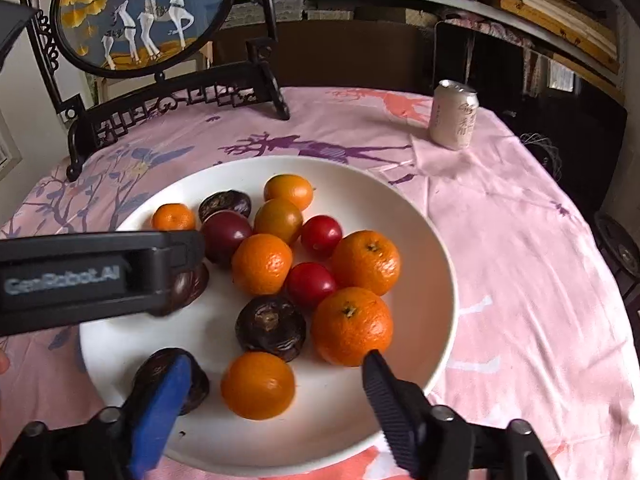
Would you mind estimating how wide the small mandarin at (258, 386) is? Round it.

roughly 4 centimetres

How do the small mandarin at (258, 386) and the chestnut at (186, 292) compare, which is closer to the camera?

the small mandarin

Guess how far the pale drink can at (455, 115) is from the lens. Round it.

roughly 29 centimetres

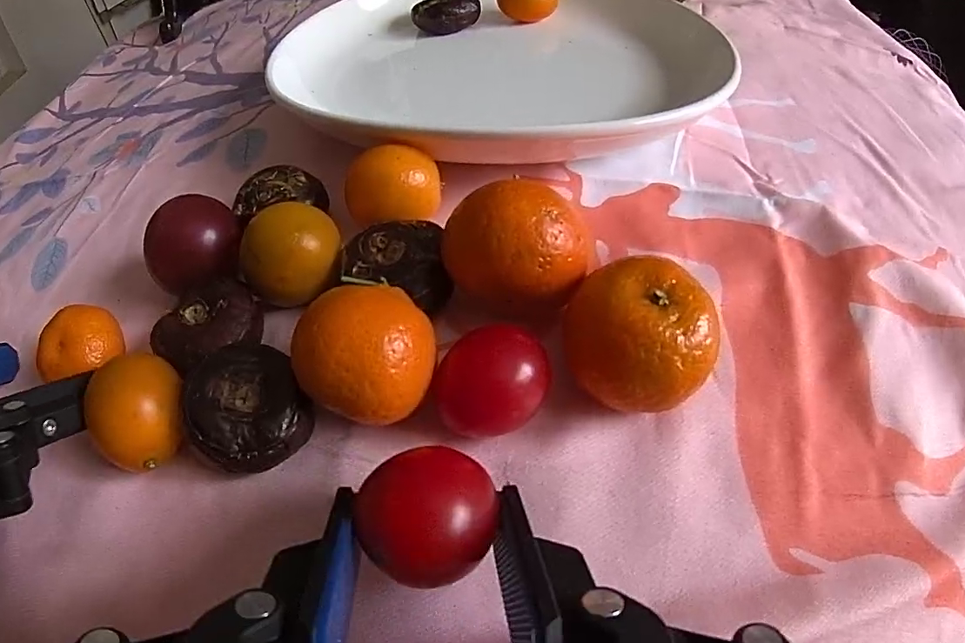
Would you mind estimating how wide the red fruit at (427, 516) is? Round it.

roughly 3 centimetres

How do the red fruit at (427, 516) and the plate at (507, 88) compare, which is closer to the camera?

the red fruit

